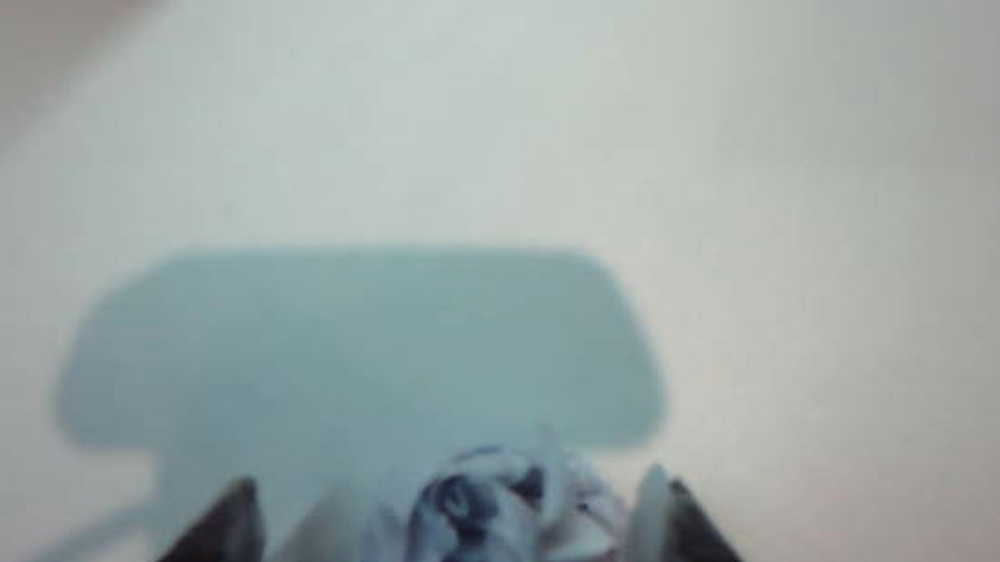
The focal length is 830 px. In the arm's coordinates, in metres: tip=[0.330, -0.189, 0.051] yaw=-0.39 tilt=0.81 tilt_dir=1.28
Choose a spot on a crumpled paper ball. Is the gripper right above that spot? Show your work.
Crumpled paper ball: pixel (484, 539)
Going straight down, the gripper lands at: (459, 514)
Error right in the image ≈ 0.004 m
Error up in the image ≈ -0.002 m
Image right, in the arm's axes = (cos(yaw), sin(yaw)) = (cos(-0.39), sin(-0.39)) = (0.925, -0.380)
Image up, in the arm's axes = (-sin(yaw), cos(yaw)) = (0.380, 0.925)
Move = error right × image right + error up × image up = 0.004 × (0.925, -0.380) + (-0.002) × (0.380, 0.925) = (0.003, -0.003) m
Target = tip + move = (0.330, -0.189) + (0.003, -0.003) = (0.333, -0.192) m
Distance to move = √(0.003² + (-0.003)²) = 0.004 m
Lined up (within 0.02 m)? 0.004 < 0.02, so yes
